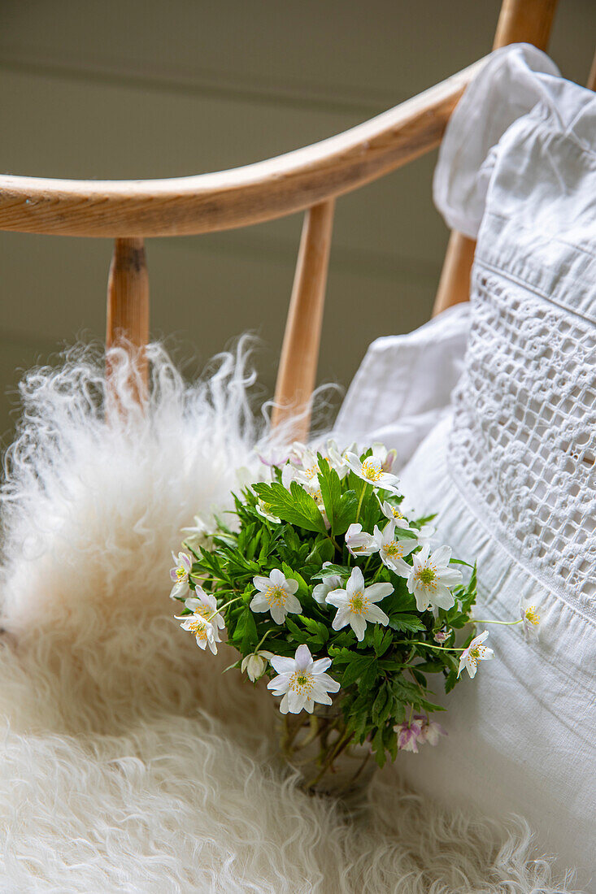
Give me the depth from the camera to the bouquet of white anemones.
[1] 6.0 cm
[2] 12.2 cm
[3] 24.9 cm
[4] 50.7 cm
[4]
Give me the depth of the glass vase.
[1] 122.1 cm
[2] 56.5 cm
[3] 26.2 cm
[2]
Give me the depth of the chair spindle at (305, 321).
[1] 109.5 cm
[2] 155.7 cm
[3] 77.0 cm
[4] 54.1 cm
[3]
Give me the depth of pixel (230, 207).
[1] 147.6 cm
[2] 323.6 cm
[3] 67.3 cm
[3]
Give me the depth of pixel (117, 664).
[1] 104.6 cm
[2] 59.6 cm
[2]
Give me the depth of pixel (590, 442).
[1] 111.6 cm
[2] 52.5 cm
[2]
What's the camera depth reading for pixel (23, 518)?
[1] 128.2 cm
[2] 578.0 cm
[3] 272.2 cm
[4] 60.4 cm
[4]
